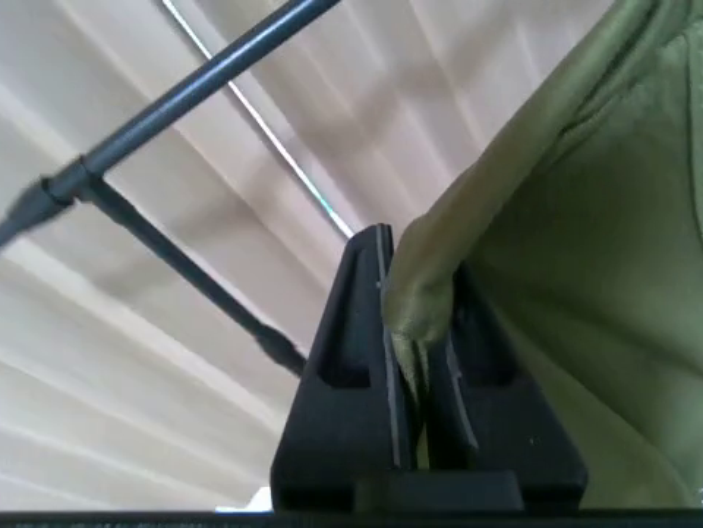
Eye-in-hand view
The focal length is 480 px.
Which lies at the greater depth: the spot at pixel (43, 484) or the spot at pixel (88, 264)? the spot at pixel (43, 484)
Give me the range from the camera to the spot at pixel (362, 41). 22.8 inches
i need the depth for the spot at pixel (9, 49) 20.7 inches
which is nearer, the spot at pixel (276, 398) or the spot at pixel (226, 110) the spot at pixel (226, 110)
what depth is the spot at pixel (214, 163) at 25.4 inches
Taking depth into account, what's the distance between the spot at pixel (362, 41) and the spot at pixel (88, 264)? 20.0 inches
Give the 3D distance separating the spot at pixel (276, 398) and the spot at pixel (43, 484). 21.5 inches
